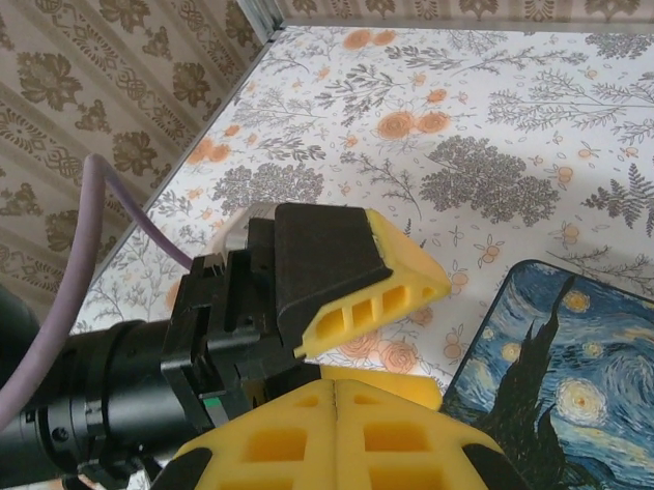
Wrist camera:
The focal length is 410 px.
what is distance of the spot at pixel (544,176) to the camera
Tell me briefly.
0.354 m or so.
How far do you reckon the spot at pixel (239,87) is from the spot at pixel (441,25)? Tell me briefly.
Estimated: 0.297 m.
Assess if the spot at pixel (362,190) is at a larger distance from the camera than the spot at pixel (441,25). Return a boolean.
false
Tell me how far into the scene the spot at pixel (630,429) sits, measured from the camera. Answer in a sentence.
The spot at pixel (630,429) sits about 0.194 m away.
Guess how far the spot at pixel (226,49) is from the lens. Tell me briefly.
About 0.667 m.
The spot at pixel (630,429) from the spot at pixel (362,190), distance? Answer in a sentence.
My estimate is 0.296 m.
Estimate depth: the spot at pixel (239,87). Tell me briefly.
Roughly 0.609 m.
